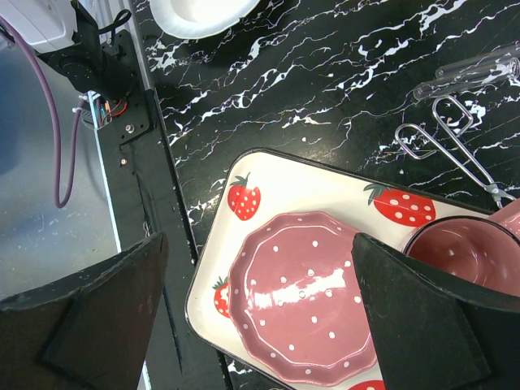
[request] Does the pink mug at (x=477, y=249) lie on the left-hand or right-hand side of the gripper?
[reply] Right.
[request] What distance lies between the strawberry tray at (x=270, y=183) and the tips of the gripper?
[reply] 275mm.
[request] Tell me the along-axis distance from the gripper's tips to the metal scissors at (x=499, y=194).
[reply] 133mm.
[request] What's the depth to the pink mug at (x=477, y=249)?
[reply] 317mm.
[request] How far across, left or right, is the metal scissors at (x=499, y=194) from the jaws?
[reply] Right: 249mm.
